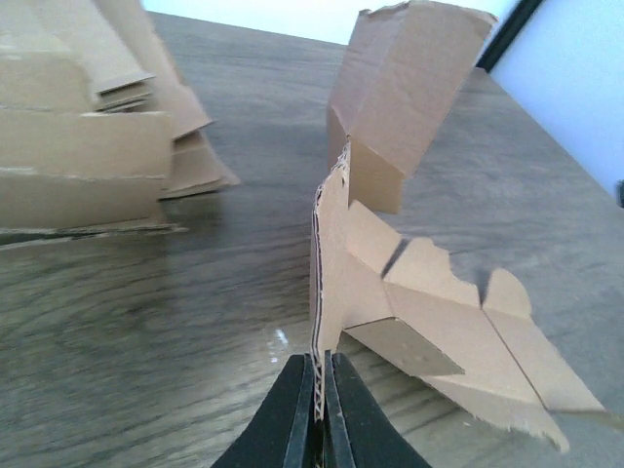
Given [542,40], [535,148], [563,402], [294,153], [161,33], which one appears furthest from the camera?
[542,40]

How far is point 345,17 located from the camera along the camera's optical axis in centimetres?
61.1

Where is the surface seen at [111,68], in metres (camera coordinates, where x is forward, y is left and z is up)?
(0.306, 0.166, 0.137)

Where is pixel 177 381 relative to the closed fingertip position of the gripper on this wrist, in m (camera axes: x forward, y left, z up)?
(0.123, 0.080, -0.048)

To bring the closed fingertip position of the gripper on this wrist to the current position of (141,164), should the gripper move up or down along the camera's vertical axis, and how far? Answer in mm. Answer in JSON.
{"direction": "up", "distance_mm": 80}

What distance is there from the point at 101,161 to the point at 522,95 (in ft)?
2.636

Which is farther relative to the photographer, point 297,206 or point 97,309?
point 297,206

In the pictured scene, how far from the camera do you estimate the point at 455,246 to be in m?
0.385

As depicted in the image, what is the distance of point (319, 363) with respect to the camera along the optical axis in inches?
3.18

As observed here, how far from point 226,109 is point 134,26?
11.4cm

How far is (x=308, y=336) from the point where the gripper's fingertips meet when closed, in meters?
0.173

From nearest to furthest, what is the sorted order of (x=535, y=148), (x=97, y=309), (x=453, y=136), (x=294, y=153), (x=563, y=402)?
1. (x=97, y=309)
2. (x=563, y=402)
3. (x=294, y=153)
4. (x=453, y=136)
5. (x=535, y=148)

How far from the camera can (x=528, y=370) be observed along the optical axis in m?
0.296

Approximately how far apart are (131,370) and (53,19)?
0.307 m

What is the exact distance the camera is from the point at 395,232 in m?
0.332

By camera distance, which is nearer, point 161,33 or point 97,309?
point 97,309

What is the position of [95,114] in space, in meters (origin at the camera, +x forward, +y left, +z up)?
(0.201, 0.117, 0.065)

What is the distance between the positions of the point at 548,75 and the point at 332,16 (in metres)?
0.432

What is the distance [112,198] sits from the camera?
214mm

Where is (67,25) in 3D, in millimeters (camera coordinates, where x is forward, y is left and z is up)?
(321, 211, 180)

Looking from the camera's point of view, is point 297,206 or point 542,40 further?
point 542,40

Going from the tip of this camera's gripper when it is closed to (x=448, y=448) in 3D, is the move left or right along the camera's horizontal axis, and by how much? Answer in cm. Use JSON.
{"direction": "right", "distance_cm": 8.6}

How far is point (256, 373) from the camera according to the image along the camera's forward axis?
237 millimetres

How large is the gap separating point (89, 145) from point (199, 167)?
0.294ft

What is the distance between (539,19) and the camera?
0.723 meters

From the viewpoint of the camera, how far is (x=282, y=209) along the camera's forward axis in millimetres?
332

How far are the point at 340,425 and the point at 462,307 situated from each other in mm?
289
